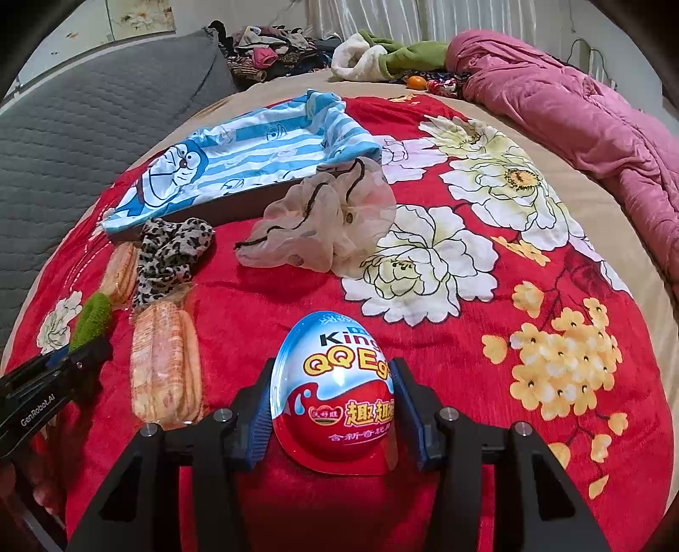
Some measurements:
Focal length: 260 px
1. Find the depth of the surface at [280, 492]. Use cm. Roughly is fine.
9 cm.
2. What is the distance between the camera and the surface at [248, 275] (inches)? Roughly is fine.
7 in.
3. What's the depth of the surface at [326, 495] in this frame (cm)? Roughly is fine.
9 cm.
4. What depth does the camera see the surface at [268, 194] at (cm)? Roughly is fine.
21 cm.
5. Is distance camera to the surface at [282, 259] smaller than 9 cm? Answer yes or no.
No.
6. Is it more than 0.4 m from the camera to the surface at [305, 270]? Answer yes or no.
No.
